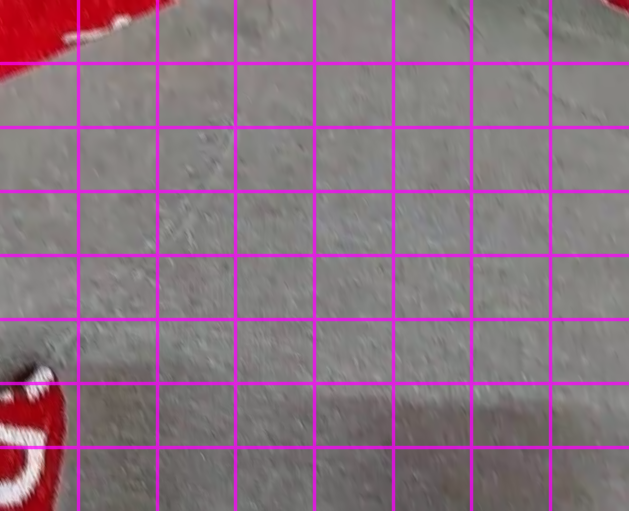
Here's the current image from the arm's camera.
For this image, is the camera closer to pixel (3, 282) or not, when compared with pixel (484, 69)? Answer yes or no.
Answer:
Yes
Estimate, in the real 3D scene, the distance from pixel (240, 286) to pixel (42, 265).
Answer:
They're about 6.8cm apart.
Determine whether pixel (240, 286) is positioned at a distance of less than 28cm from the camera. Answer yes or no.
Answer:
Yes
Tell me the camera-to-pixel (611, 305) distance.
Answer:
Approximately 16.5cm.
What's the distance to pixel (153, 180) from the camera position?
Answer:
18.4cm from the camera.
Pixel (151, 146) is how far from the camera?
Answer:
Approximately 18.8cm.
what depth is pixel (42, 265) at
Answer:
17.3cm.
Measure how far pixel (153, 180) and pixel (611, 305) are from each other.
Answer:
Looks like 15.5cm.
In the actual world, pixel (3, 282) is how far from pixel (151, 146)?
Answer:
approx 6.9cm
